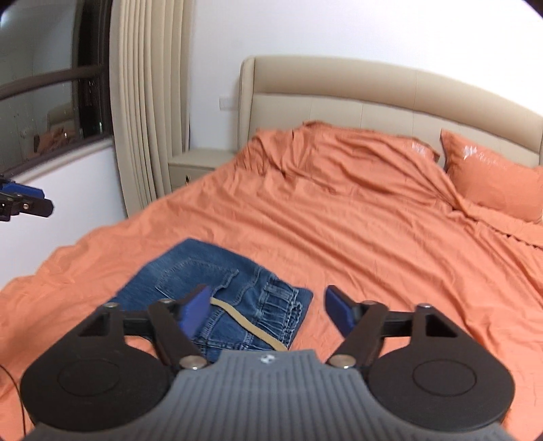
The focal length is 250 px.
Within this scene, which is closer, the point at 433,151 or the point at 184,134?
the point at 433,151

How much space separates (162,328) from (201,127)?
72.61 inches

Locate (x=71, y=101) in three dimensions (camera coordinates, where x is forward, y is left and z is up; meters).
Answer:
(1.141, 1.310, 0.843)

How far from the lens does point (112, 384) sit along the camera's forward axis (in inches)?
1.66

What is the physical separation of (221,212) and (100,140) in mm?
1081

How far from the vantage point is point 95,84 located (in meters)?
1.129

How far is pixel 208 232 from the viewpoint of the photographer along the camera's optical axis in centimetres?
64.3

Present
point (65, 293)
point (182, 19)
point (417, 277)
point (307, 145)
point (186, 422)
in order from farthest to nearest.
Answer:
point (182, 19), point (307, 145), point (417, 277), point (65, 293), point (186, 422)

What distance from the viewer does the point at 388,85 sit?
3.403ft

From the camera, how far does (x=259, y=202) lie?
0.771 m

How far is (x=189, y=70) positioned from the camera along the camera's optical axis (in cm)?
145.8

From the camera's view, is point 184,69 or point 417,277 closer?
point 417,277

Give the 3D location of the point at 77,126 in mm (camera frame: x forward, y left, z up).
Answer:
(1220, 1269, 678)

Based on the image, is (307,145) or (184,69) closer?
(307,145)

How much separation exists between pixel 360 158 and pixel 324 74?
22.41 inches

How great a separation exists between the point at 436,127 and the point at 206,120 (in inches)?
57.79

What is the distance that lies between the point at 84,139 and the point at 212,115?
0.881 m

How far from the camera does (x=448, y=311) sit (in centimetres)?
41.5

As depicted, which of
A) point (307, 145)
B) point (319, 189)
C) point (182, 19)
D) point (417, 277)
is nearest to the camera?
point (417, 277)

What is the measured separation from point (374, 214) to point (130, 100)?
1.292 meters

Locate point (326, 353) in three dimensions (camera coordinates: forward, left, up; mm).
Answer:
(367, -93, -201)

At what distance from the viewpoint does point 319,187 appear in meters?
0.904

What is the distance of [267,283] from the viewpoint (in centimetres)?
44.8
